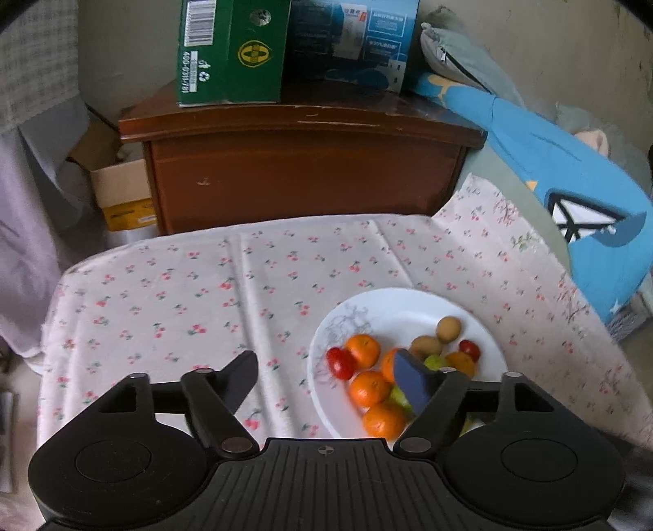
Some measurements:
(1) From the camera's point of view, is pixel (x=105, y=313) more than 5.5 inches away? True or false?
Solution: True.
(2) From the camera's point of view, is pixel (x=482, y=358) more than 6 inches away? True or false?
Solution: True.
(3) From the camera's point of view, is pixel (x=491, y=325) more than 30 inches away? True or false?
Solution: False.
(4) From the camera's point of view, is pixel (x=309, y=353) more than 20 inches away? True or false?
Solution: False.
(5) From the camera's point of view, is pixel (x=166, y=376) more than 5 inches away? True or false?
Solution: True.
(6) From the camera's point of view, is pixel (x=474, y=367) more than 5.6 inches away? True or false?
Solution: True.
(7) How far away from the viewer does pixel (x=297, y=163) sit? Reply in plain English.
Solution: Looks like 13.9 inches.
